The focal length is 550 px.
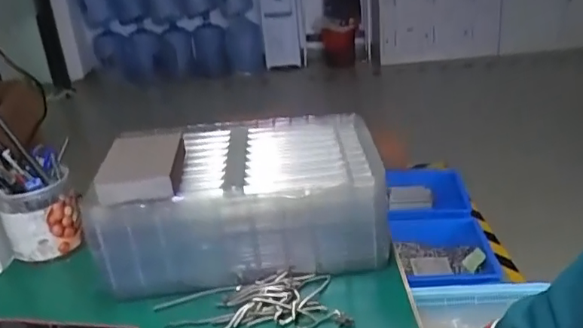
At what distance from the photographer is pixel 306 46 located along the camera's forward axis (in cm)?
234.8

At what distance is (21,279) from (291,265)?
0.297 m

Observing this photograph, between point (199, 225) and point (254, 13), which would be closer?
point (199, 225)

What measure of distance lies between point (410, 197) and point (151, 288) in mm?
1431

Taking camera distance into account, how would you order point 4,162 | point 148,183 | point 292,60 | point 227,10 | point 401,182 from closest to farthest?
1. point 148,183
2. point 4,162
3. point 401,182
4. point 227,10
5. point 292,60

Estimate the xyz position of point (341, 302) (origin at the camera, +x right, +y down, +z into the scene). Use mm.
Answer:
(46, 128, 513)

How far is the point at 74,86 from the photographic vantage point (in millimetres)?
2670

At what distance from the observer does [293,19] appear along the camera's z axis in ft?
6.772

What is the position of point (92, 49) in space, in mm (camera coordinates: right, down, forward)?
(-915, -528, 2549)

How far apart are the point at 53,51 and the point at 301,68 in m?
1.115

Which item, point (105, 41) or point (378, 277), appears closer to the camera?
point (378, 277)

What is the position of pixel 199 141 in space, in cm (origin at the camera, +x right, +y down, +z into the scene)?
(-9.8, -2.4, 59.6)

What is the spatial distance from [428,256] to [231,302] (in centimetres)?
106.8

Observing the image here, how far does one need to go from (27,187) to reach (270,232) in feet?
0.848

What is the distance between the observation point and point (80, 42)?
2.561 m

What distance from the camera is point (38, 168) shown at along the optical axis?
23.59 inches

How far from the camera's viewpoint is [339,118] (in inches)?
24.24

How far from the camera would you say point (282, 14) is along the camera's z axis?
6.662ft

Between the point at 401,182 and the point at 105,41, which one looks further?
the point at 105,41

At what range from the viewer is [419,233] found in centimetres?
155.4

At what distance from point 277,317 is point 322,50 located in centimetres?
190.3

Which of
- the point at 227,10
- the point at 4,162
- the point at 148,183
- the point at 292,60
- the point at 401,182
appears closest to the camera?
the point at 148,183

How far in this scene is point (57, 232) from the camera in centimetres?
58.6
